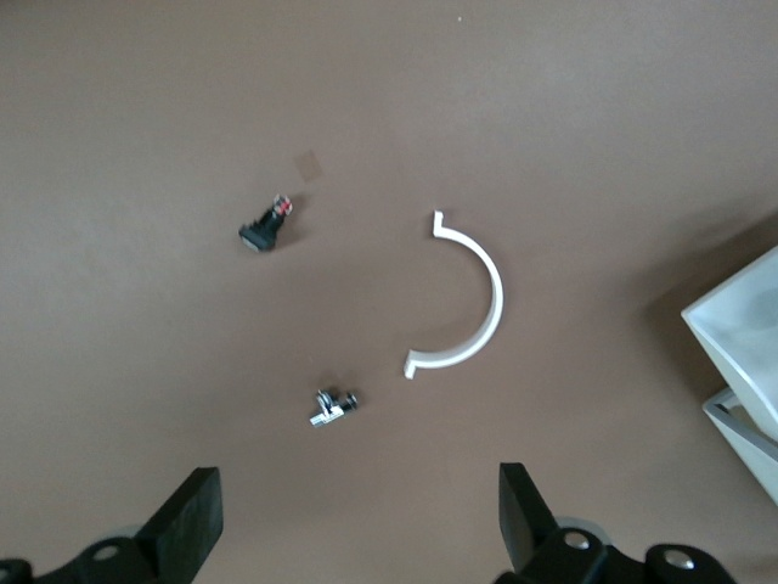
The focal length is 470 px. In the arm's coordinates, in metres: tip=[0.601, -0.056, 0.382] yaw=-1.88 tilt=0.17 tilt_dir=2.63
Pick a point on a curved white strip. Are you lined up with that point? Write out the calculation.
Curved white strip: pixel (422, 359)
Where the gripper would land: (395, 265)
Offset right in the picture ≈ 0.030 m
Offset up in the picture ≈ -0.111 m
Picture right, in the arm's axes = (cos(yaw), sin(yaw)) = (cos(-1.88), sin(-1.88)) = (-0.304, -0.953)
Picture up, in the arm's axes = (-sin(yaw), cos(yaw)) = (0.953, -0.304)
Move = offset right * picture right + offset up * picture up = 0.030 * (-0.304, -0.953) + (-0.111) * (0.953, -0.304) = (-0.115, 0.005) m
Goal = tip + move = (0.601, -0.056) + (-0.115, 0.005) = (0.486, -0.051) m
Length of the move = sqrt((-0.115)^2 + 0.005^2) = 0.115 m
Lined up (within 0.02 m)? 0.115 >= 0.02, so no
